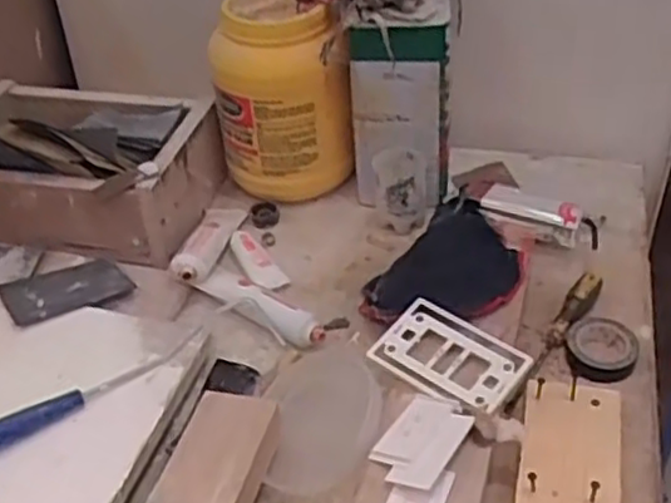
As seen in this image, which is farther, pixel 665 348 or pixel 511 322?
pixel 665 348

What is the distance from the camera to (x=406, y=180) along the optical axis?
0.88m

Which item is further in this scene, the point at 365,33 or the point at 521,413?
the point at 365,33

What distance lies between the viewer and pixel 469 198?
883 millimetres

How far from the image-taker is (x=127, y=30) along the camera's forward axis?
109.9cm

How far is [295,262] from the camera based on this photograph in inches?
36.12

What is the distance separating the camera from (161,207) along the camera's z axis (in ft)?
2.87

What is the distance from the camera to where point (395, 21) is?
0.84 metres

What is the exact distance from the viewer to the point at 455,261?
2.496 feet

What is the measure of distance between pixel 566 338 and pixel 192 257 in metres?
0.38

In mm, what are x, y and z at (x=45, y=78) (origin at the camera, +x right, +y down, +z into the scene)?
(-390, -233, 1125)

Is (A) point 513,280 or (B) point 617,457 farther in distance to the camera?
(A) point 513,280

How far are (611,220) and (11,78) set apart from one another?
776 millimetres

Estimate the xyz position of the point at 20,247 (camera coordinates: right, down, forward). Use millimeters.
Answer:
(-343, -4, 918)

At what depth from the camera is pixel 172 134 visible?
0.95m

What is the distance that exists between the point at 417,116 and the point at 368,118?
0.178 feet

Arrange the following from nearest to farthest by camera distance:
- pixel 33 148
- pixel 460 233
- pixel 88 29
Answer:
pixel 460 233
pixel 33 148
pixel 88 29

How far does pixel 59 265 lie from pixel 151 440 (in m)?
0.27

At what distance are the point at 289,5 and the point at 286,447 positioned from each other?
1.673 ft

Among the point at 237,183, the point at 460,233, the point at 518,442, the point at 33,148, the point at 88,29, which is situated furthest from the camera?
the point at 88,29

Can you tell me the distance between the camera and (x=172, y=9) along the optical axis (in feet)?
3.46

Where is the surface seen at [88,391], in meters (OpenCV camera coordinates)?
(-0.215, 0.122, 0.735)

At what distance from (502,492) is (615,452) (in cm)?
10.0
